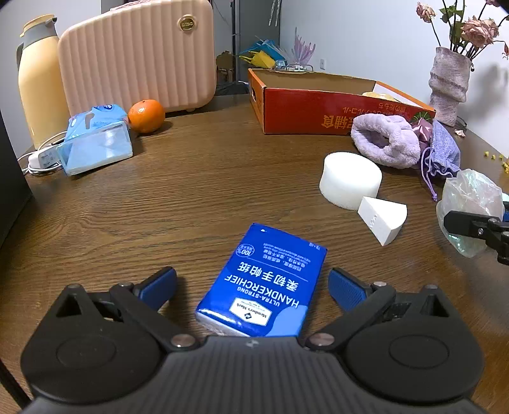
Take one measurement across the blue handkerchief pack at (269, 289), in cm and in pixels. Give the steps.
Actual span ≈ 5.2 cm
Edge pixels: (220, 271), (310, 304)
Span in the image = √((310 − 220)² + (304 − 271)²) = 96 px
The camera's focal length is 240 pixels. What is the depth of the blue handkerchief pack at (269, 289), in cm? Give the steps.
Depth = focal length × actual span ÷ span in the image = 240 × 5.2 ÷ 96 = 13.0 cm
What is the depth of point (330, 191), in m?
0.21
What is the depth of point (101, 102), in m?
0.34
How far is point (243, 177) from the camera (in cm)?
24.6
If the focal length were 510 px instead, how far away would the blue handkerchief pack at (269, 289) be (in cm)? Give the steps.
Depth = focal length × actual span ÷ span in the image = 510 × 5.2 ÷ 96 = 27.6 cm
